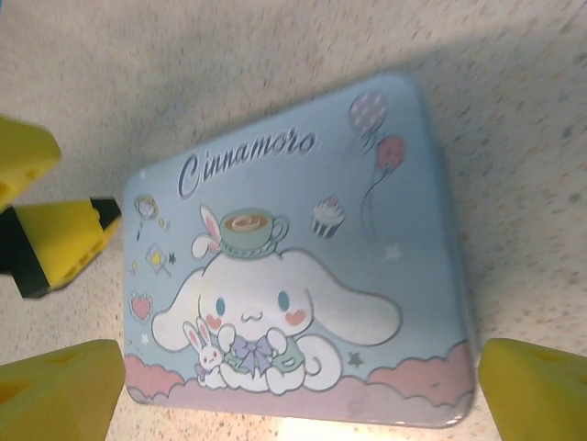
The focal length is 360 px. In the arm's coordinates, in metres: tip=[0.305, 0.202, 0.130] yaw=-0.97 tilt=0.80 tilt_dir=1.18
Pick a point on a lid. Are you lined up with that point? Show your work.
Lid: pixel (303, 266)
Going straight down, the gripper lands at: (361, 338)
Error right in the image ≈ -0.023 m
Error up in the image ≈ 0.027 m
Image right, in the arm's axes = (cos(yaw), sin(yaw)) = (cos(-0.97), sin(-0.97)) = (0.565, -0.825)
Image up, in the arm's axes = (-sin(yaw), cos(yaw)) = (0.825, 0.565)
Move = error right × image right + error up × image up = -0.023 × (0.565, -0.825) + 0.027 × (0.825, 0.565) = (0.009, 0.034) m
Goal = tip + move = (0.305, 0.202) + (0.009, 0.034) = (0.314, 0.236) m
Distance to move = √(0.009² + 0.034²) = 0.035 m
Lined up (within 0.02 m)? 0.035 ≥ 0.02, so no
